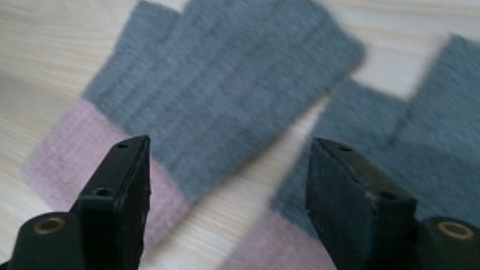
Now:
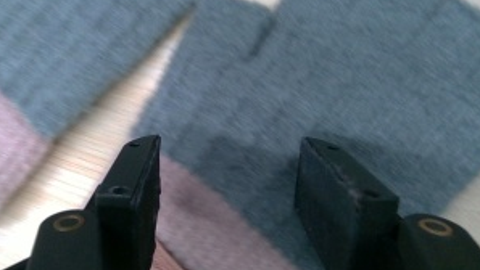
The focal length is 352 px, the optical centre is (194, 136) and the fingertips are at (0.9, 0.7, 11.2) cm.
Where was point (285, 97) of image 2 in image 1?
[427, 190]
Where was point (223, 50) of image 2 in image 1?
[360, 138]
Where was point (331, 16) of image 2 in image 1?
[471, 114]
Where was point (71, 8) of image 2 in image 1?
[215, 86]
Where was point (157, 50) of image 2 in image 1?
[292, 129]
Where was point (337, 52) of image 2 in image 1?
[478, 150]
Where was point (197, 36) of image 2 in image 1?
[334, 121]
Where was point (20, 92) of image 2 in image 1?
[167, 157]
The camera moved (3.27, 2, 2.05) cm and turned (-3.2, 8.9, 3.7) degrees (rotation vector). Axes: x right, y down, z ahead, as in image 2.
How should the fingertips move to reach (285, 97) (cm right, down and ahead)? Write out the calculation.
Same point in image 1: (427, 190)
Lens distortion: small
With the camera's turn undone = (427, 190) rotated by (3.2, -8.9, -3.7) degrees = (356, 154)
Disparity in x = 356 − 285 = 71 px
Pixels from centre = 356 − 194 = 162 px
Depth = (focal length × move right − pixels from centre × move ahead) ÷ disparity = (352 × 3.27 − 162 × 2.05) ÷ 71 = (1151.04 − 332.1) ÷ 71 = 818.94 ÷ 71 = 11.5 cm
Right of the camera = (x − centre x) × depth ÷ focal length = (285 − 194) × 11.5 ÷ 352 = 3.0 cm
Down from the camera = (y − centre y) × depth ÷ focal length = (97 − 136) × 11.5 ÷ 352 = -1.3 cm
From the fingertips = (right, down, depth) − fingertips = (3.0, -1.3, 11.5) − (0.9, 0.7, 11.2) = (2.1, -2.0, 0.3) cm
Would the fingertips close on that exact spot? maybe
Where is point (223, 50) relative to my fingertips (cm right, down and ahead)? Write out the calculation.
Same point in image 1: (360, 138)
Lens distortion: small
With the camera's turn undone = (360, 138) rotated by (3.2, -8.9, -3.7) degrees = (297, 110)
Disparity in x = 297 − 223 = 74 px
Pixels from centre = 297 − 194 = 103 px
Depth = (focal length × move right − pixels from centre × move ahead) ÷ disparity = (352 × 3.27 − 103 × 2.05) ÷ 74 = (1151.04 − 211.15) ÷ 74 = 939.89 ÷ 74 = 12.7 cm
Right of the camera = (x − centre x) × depth ÷ focal length = (223 − 194) × 12.7 ÷ 352 = 1.0 cm
Down from the camera = (y − centre y) × depth ÷ focal length = (50 − 136) × 12.7 ÷ 352 = -3.1 cm
From the fingertips = (right, down, depth) − fingertips = (1.0, -3.1, 12.7) − (0.9, 0.7, 11.2) = (0.1, -3.8, 1.5) cm
Would the fingertips close on that exact spot? no
